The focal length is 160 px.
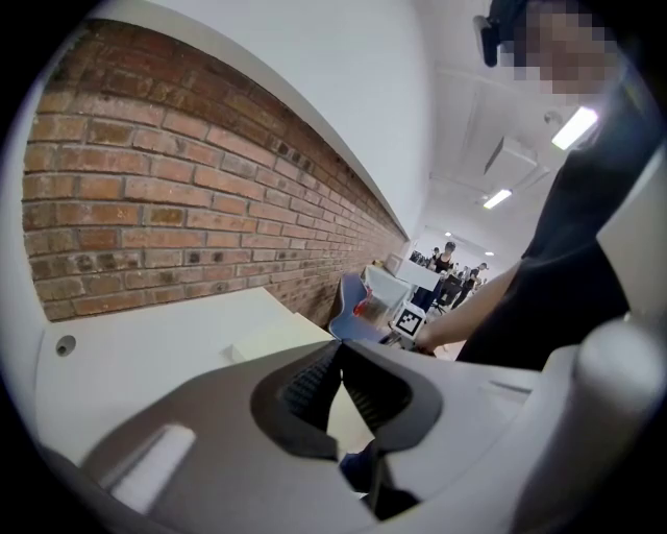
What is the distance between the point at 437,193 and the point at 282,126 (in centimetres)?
493.3

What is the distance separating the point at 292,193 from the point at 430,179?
378.7cm

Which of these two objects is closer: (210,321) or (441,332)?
(441,332)

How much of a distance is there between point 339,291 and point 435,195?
4645 millimetres

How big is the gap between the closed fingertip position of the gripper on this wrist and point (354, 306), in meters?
1.23

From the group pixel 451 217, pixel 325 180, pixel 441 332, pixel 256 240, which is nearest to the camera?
pixel 441 332

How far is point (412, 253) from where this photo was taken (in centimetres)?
503.1

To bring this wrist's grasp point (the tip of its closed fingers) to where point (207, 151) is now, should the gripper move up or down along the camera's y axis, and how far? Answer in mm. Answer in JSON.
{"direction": "up", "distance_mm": 357}

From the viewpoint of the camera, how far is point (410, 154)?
3.824ft

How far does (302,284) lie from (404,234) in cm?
274.0

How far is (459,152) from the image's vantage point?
6.352 ft

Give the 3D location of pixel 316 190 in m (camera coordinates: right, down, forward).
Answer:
(-0.093, -0.361, 0.706)

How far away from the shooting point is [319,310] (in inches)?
53.70

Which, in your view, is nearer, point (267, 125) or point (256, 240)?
point (267, 125)

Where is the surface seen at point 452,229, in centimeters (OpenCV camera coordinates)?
(339.7, -103.4, 387.2)

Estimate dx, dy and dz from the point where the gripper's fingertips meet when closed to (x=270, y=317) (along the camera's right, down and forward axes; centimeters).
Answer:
(-24.5, 13.7, 42.2)

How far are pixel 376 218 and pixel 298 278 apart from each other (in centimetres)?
109.1

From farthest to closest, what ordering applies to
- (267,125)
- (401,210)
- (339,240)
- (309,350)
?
1. (401,210)
2. (339,240)
3. (267,125)
4. (309,350)

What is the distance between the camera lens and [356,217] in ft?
3.87

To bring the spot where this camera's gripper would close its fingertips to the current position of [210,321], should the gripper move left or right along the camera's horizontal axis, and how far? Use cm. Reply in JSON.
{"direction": "left", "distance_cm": 39.3}

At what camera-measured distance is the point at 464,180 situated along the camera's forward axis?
2524mm

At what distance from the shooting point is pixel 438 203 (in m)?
3.93

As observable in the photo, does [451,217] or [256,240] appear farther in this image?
[451,217]

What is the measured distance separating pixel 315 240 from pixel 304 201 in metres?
0.25

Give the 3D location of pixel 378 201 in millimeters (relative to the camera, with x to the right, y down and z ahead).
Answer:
(413, -611, 1409)

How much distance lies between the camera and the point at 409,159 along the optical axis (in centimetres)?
118.8

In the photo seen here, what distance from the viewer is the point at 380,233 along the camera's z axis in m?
1.92
